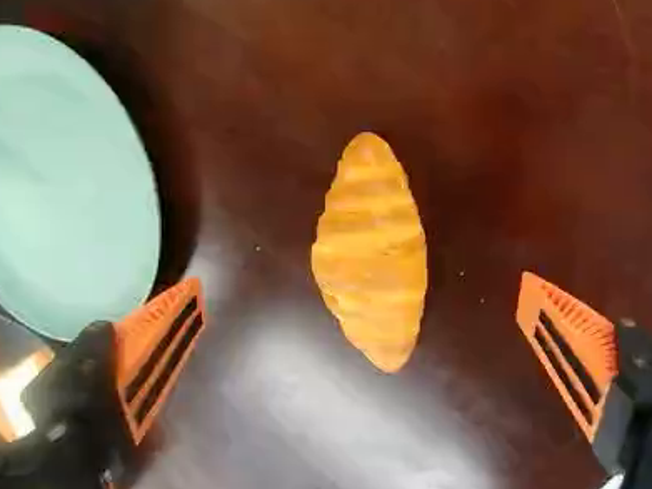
> Report the depth value at point <416, 164>.
(A) 151 mm
(B) 102 mm
(C) 329 mm
(D) 223 mm
D
> Which is nearer to the camera, would you say: point <119, 84> or point <569, 247>?
(A) point <119, 84>
(B) point <569, 247>
B
> Let me know the depth of point <29, 451>.
(A) 112 mm
(B) 190 mm
A
> Measure the straight-line distance from point <119, 84> to point <569, 247>.
(A) 313 mm
(B) 494 mm
A
